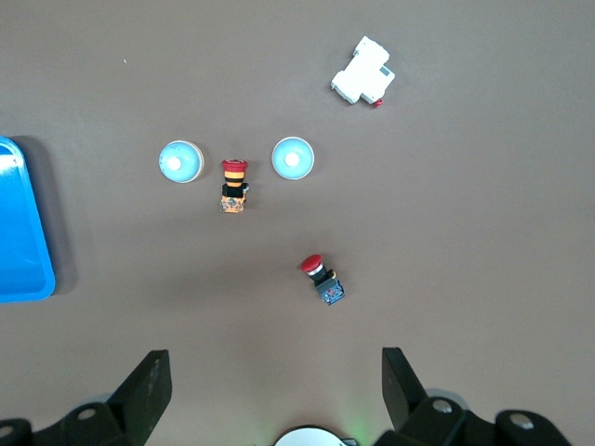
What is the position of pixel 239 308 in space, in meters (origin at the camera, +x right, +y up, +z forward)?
(-0.102, -0.142, 0.611)

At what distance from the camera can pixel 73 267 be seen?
60.2cm

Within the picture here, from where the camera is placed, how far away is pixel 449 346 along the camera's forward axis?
2.025 feet

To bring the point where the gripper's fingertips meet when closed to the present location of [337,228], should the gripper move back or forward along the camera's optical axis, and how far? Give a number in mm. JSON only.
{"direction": "forward", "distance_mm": 411}

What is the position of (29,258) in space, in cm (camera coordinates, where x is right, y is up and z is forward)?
(-45.4, -5.8, 59.8)

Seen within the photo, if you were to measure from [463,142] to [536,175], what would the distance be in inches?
4.99

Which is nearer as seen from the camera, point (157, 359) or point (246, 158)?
point (157, 359)

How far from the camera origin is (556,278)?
584 mm

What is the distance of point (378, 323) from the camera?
61.1 cm

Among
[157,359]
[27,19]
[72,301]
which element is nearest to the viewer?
[157,359]

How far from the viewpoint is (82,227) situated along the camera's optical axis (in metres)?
0.58

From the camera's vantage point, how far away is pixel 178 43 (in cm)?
51.8

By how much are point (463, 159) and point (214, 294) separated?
0.45m

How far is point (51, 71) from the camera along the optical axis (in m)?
0.53

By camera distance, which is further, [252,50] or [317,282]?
[317,282]

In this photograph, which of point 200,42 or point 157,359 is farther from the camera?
point 200,42

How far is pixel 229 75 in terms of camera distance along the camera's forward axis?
52.7 cm

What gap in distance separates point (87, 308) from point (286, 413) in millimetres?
401

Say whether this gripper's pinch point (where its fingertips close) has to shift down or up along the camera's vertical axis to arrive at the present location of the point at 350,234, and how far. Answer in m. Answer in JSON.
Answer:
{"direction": "up", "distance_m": 0.044}

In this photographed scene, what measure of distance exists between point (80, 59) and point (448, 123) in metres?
0.55

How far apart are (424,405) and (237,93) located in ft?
1.67

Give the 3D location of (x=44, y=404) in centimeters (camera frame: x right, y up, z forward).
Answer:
(-47.8, -33.7, 66.7)

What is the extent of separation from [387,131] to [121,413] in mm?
506

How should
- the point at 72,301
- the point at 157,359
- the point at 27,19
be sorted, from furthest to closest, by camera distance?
the point at 72,301
the point at 27,19
the point at 157,359

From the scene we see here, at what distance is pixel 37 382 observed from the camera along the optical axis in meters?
0.66

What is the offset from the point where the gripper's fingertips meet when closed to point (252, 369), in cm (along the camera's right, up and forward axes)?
(-7.3, -19.8, 47.4)

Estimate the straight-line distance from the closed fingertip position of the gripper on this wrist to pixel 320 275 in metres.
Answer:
0.41
